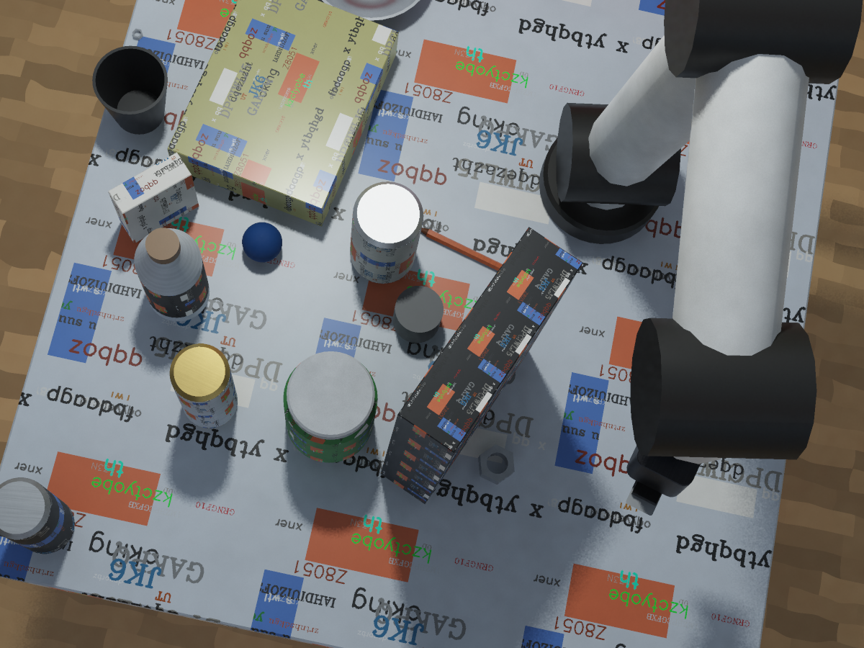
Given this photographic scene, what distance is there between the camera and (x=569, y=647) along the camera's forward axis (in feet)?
4.385

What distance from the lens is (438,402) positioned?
1.082 meters

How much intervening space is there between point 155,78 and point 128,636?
1.017m

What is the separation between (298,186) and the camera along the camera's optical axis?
137.7 centimetres

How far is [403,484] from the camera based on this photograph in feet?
4.390

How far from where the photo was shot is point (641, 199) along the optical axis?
1.355m

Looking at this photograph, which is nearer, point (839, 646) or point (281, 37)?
point (281, 37)

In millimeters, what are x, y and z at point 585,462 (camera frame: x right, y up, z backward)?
(151, -136, -1384)

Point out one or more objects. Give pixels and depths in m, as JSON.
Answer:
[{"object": "jar", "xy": [330, 406], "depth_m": 1.250}, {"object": "cylinder", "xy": [417, 314], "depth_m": 1.365}]

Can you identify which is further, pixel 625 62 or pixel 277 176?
pixel 625 62

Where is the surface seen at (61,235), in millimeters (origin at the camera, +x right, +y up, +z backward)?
(-595, 143, -2261)

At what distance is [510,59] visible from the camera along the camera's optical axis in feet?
4.883

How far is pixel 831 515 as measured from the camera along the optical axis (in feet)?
7.360

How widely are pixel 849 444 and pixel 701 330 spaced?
1.445 meters

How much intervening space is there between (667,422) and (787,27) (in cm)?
26.3

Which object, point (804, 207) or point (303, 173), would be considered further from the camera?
point (804, 207)

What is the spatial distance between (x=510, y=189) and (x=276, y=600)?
476 mm

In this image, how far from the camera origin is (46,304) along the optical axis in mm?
2230
